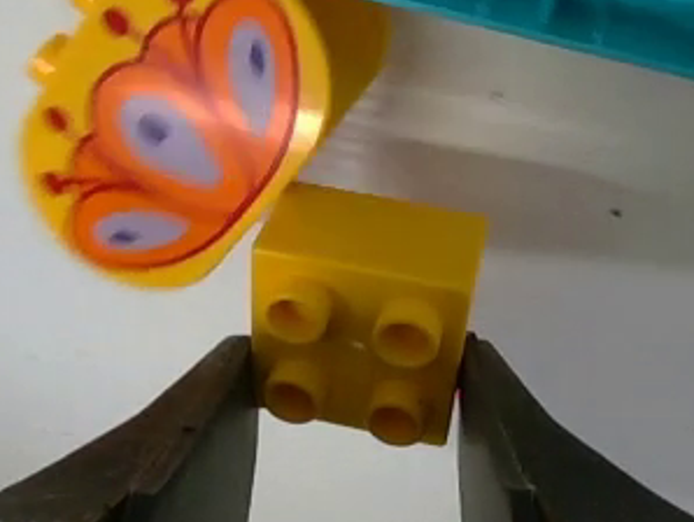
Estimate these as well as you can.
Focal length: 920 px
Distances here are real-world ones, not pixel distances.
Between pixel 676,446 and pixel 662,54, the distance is 0.090 m.
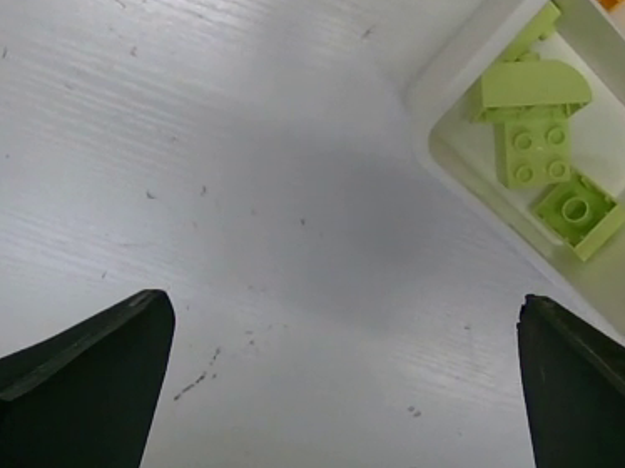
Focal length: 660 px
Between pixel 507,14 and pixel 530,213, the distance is 0.131 m.
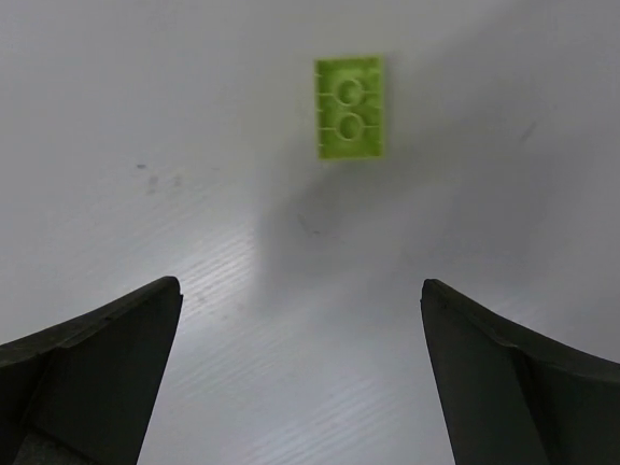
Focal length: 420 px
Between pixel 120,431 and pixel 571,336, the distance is 0.219 m.
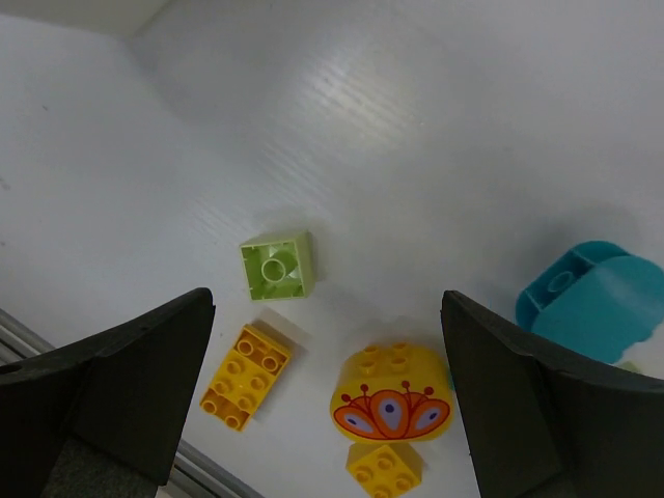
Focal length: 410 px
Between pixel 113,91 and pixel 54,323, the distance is 0.160 m.
